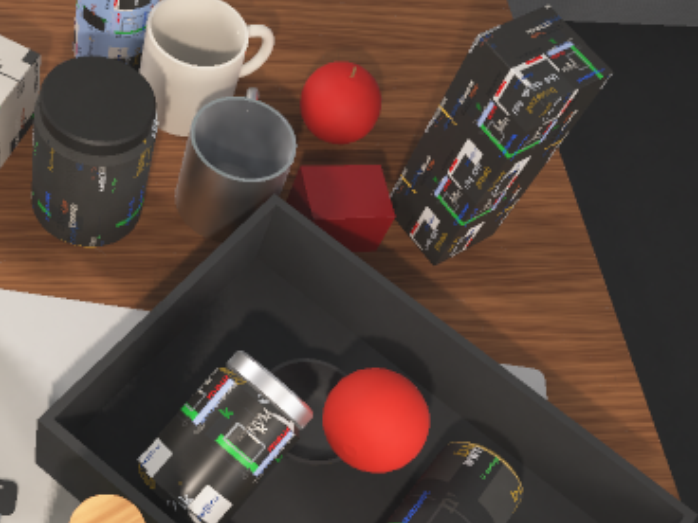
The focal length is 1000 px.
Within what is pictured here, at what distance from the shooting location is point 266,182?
774 mm

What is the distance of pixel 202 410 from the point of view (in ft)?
2.104

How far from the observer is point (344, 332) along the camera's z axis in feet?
2.656

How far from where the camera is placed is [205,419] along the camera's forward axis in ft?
2.088

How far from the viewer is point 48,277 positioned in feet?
2.499

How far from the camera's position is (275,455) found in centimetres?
65.0

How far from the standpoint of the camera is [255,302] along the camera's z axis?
0.801 meters

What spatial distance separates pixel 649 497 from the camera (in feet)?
2.399
